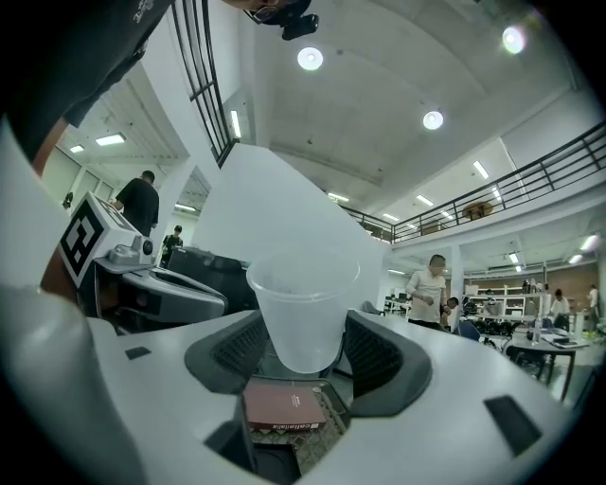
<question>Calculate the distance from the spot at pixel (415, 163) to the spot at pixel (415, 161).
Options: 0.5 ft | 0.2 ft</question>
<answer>0.2 ft</answer>
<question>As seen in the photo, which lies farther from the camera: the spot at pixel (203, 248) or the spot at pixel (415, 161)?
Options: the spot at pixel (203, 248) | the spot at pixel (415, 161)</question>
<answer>the spot at pixel (415, 161)</answer>
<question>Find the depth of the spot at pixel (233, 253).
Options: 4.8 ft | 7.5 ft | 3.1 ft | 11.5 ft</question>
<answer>7.5 ft</answer>
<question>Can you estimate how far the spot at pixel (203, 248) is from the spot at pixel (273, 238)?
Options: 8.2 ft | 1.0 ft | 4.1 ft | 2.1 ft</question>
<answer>4.1 ft</answer>
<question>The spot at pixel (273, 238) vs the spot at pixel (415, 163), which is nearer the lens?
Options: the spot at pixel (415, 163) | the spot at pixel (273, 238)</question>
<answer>the spot at pixel (273, 238)</answer>
